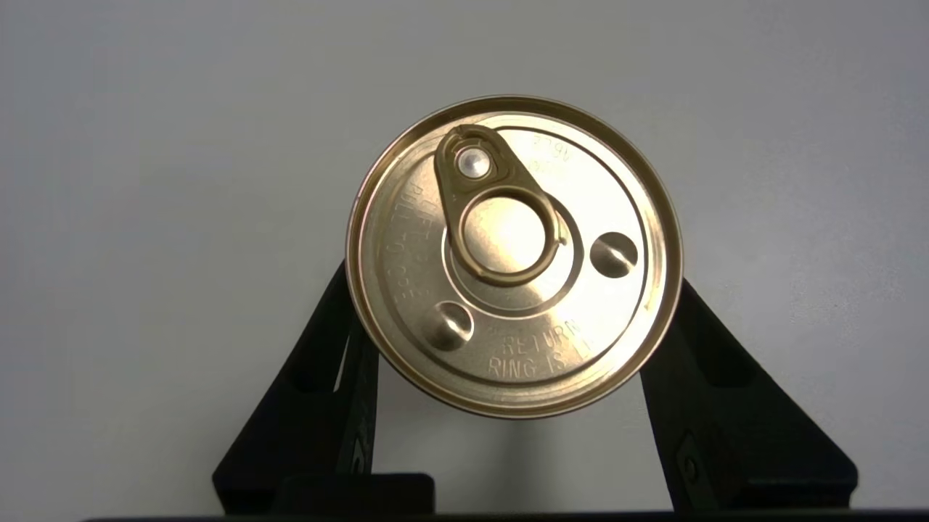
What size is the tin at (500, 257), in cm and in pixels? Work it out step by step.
True span ~ 6.8 cm
Edges: (346, 257), (681, 257)
Apparent span = 681 - 346 = 335 px
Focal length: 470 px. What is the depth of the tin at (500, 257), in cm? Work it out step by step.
Depth = focal length * true span / apparent span = 470 * 6.8 / 335 = 9.5 cm
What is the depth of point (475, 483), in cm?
16.2
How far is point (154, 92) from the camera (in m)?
0.222
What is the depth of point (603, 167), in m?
0.099
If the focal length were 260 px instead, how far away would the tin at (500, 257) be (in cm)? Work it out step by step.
Depth = focal length * true span / apparent span = 260 * 6.8 / 335 = 5.3 cm
